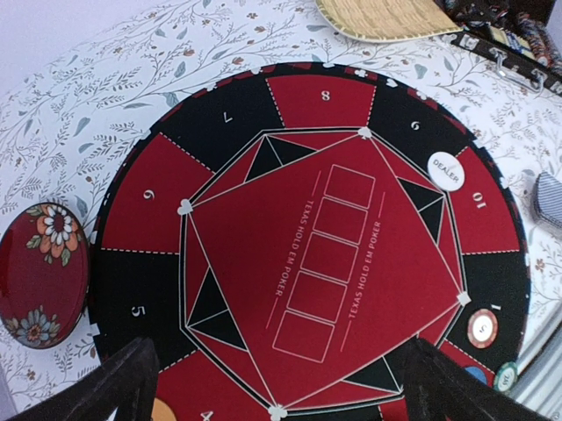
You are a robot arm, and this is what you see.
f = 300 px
More than 10 centimeters between the camera and the surface at (170, 80)? (Y/N) Y
How far is the surface at (435, 22) located from the surface at (482, 366)? Answer in a sentence. As the crow flies, the surface at (435, 22) to the surface at (482, 366) is 45.7 centimeters.
For the surface at (195, 17) and the surface at (482, 366), which is farther from the camera? Answer in a sentence. Of the surface at (195, 17) and the surface at (482, 366), the more remote from the camera is the surface at (195, 17).
The surface at (329, 345) nearer to the lens than the surface at (435, 22)? (Y/N) Y
How far away from the viewer does the surface at (75, 47) sit? Answer in a sentence. From where the picture was taken, the surface at (75, 47) is about 38.1 centimeters away.
